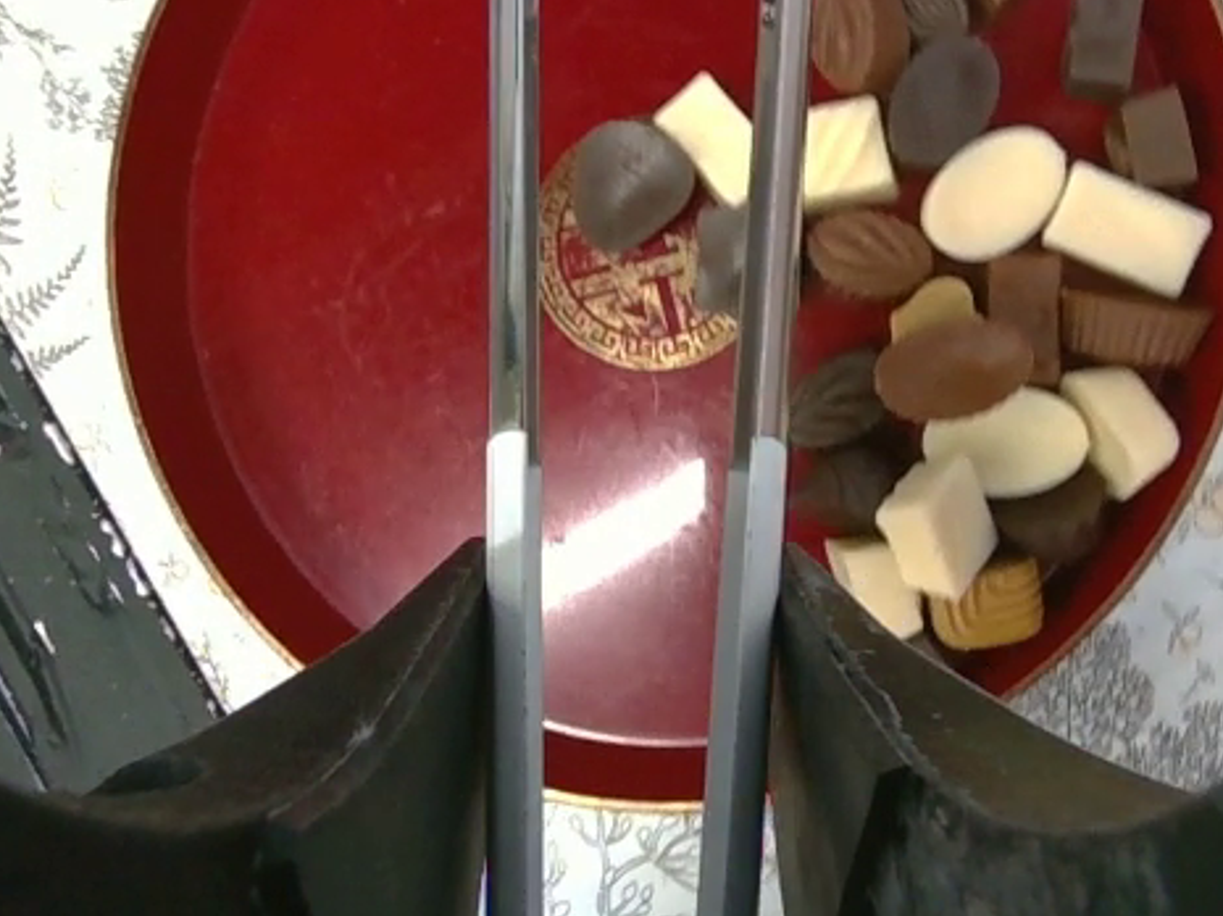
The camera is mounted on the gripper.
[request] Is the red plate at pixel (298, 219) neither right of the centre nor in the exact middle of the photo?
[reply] yes
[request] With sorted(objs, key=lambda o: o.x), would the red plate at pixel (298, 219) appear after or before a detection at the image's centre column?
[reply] before
